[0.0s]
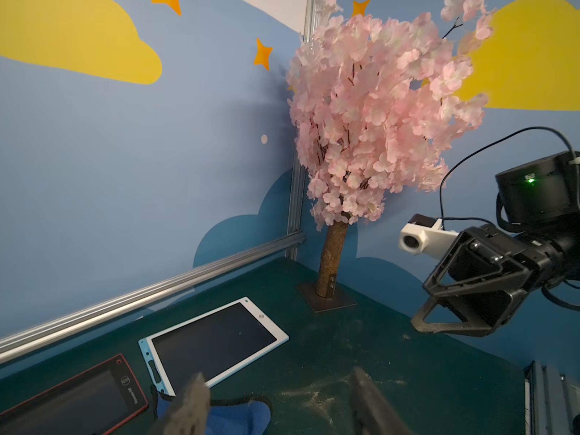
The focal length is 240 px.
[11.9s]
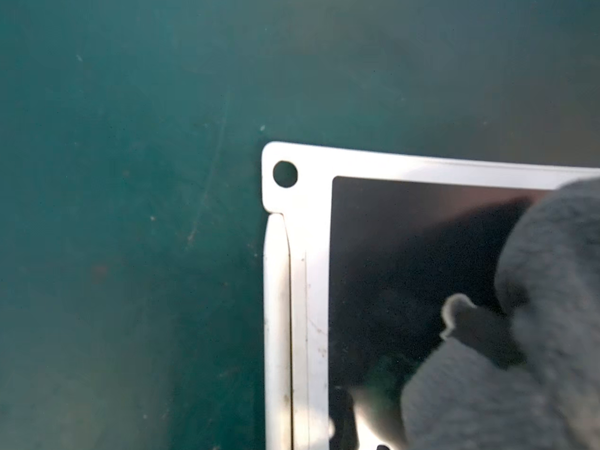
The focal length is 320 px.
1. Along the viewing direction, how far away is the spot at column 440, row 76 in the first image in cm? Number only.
40.5
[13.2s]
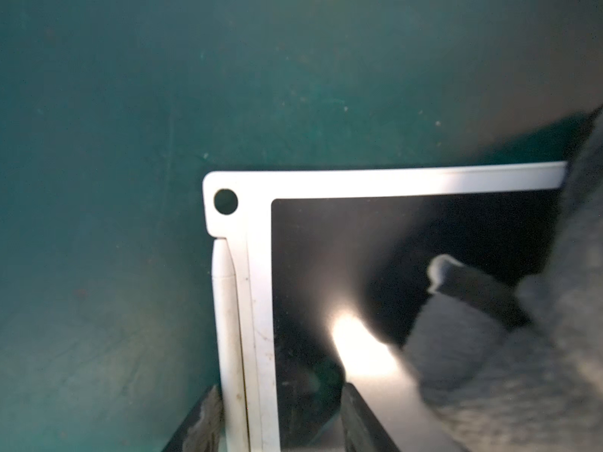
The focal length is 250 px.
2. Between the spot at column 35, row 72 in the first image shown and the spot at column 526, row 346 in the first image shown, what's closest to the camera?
spot at column 35, row 72 in the first image shown
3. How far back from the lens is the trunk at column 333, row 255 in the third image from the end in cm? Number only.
65.1
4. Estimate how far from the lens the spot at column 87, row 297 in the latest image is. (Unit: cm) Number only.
8.4
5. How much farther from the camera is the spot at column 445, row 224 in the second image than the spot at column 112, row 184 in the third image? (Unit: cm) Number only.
3.0
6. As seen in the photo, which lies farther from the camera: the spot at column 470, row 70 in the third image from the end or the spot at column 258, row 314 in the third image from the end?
spot at column 258, row 314 in the third image from the end
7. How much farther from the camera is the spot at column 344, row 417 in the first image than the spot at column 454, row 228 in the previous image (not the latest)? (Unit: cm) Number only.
28.6
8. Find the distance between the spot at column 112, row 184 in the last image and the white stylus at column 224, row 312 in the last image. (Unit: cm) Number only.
5.6
